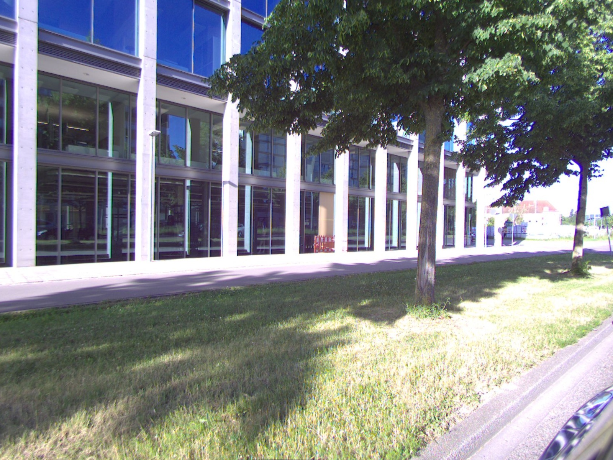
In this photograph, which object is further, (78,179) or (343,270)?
(78,179)

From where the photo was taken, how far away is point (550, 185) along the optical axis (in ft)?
52.9

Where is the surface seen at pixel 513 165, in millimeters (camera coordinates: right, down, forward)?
(7357, -2229, 14106)

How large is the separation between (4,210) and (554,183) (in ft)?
67.7

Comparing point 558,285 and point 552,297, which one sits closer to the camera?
point 552,297

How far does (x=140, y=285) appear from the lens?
881cm

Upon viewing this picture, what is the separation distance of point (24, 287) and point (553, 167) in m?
17.3

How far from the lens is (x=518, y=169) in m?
13.8

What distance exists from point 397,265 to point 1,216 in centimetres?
1423

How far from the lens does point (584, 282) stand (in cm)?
1049

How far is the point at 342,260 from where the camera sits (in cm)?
1597

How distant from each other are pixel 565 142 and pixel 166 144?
3697 centimetres

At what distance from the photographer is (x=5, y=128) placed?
12.1 metres

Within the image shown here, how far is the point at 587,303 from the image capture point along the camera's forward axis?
24.6 ft

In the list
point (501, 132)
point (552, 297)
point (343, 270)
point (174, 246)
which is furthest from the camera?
point (174, 246)

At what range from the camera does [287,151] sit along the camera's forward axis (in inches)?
745

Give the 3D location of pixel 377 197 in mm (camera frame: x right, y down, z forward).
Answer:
(4402, -1938, 24215)

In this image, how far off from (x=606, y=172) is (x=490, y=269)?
15.3ft

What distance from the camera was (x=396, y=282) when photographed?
10.00 meters

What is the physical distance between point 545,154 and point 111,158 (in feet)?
50.5

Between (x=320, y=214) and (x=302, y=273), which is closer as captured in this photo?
(x=302, y=273)

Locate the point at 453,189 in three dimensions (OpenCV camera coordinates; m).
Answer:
(12.97, -3.45, 34.62)

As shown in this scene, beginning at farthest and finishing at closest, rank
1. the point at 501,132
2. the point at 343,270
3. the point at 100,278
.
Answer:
the point at 501,132
the point at 343,270
the point at 100,278
